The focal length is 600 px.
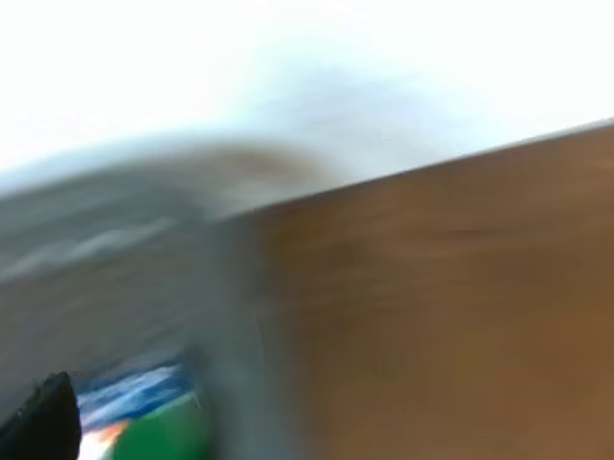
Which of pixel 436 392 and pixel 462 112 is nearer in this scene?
pixel 436 392

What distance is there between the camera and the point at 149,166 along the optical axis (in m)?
0.579

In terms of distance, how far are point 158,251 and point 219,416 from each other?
19.9cm

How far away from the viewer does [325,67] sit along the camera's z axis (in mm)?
517

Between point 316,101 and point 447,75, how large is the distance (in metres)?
0.129

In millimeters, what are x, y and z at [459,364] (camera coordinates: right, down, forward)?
(147, 128, 570)

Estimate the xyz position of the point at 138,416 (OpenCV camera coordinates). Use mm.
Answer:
(-131, 146, 494)

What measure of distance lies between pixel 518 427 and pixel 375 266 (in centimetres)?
20.9

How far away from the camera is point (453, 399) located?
55.4cm

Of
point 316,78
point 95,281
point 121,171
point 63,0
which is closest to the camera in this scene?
point 63,0

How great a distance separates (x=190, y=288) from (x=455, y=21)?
0.367 meters

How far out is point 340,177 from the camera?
67.0 cm

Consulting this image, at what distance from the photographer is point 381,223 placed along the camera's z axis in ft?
2.160

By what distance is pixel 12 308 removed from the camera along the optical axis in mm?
634

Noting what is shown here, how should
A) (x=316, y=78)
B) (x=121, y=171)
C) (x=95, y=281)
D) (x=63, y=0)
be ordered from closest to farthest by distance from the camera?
1. (x=63, y=0)
2. (x=316, y=78)
3. (x=121, y=171)
4. (x=95, y=281)

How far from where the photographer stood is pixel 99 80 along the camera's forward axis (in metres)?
0.474

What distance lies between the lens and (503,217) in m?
0.646

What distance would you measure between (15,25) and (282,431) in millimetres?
390

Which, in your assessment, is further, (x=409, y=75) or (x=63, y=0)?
(x=409, y=75)

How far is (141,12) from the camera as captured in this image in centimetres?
42.8

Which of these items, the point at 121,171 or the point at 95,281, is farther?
the point at 95,281

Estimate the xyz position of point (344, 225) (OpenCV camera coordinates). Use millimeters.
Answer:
(42, -6, 662)

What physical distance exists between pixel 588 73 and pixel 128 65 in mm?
455
